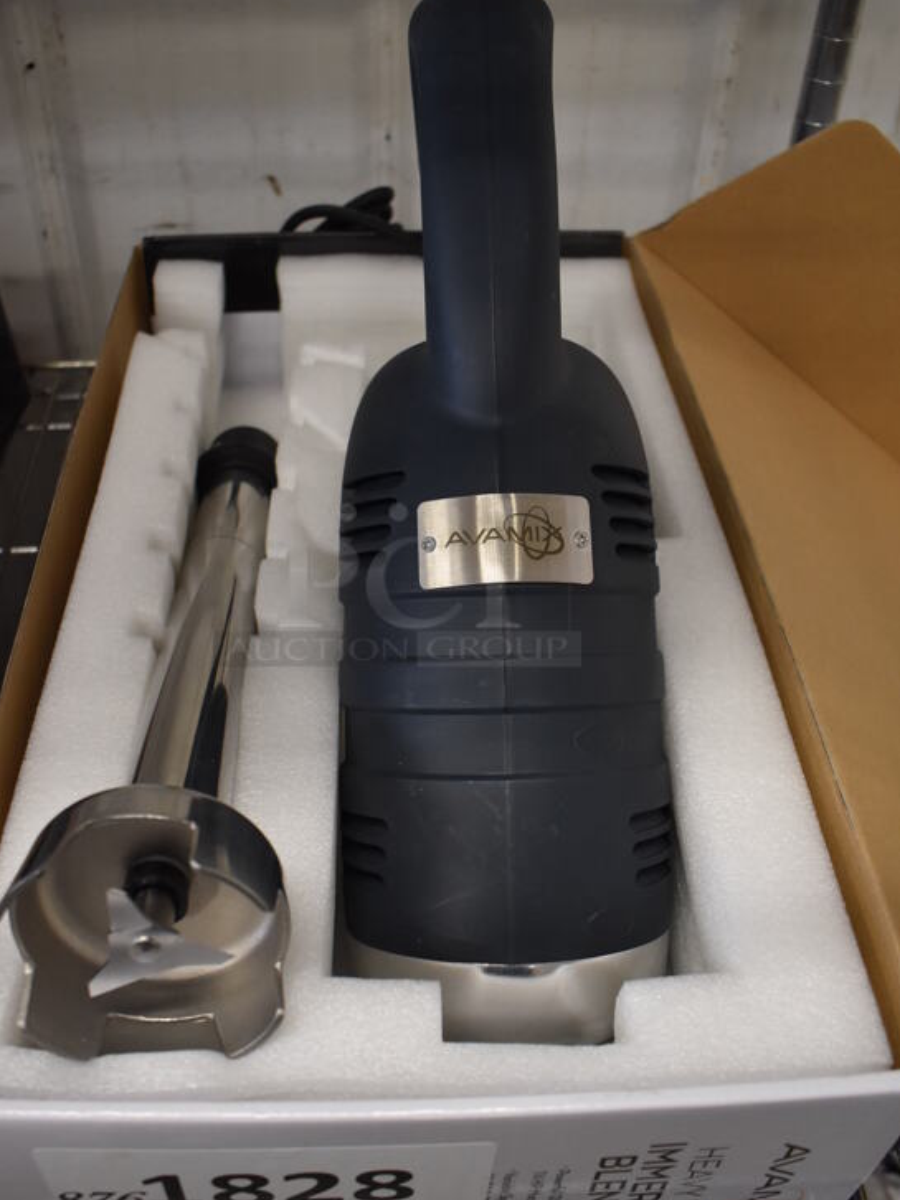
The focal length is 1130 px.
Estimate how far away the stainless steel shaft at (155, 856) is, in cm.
46.4
